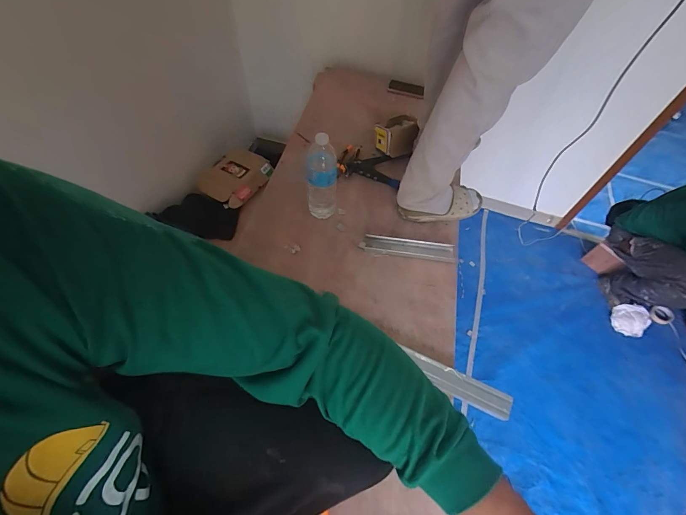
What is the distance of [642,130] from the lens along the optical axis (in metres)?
1.298

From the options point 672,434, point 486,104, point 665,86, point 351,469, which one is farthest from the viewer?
point 672,434

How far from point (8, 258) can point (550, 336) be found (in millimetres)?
1800

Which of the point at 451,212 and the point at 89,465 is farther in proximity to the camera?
the point at 451,212

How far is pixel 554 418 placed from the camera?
1346 millimetres

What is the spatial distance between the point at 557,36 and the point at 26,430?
807 mm

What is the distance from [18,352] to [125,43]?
0.870 meters

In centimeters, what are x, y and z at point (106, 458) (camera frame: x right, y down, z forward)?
(-16.8, 14.3, 23.5)

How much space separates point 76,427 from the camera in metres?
0.198

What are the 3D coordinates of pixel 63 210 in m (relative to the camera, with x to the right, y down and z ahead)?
(-0.148, -0.025, 0.175)

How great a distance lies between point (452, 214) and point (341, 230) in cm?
32.0

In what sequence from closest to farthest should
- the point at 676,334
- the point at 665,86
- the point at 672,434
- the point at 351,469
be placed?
1. the point at 351,469
2. the point at 665,86
3. the point at 672,434
4. the point at 676,334

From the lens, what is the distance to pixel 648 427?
1.338 metres

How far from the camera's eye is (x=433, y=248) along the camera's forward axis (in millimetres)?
901

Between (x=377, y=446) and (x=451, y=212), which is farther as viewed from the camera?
(x=451, y=212)

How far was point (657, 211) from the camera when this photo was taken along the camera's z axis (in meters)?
1.308

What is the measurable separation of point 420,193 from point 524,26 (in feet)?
1.289

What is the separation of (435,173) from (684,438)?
1570 millimetres

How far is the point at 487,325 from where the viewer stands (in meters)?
1.533

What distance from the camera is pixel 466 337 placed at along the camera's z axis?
4.918ft

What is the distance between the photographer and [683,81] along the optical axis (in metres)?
1.127

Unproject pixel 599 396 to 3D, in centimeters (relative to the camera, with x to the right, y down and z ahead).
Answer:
(110.7, 59.9, 140.3)

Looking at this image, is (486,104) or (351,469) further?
(486,104)
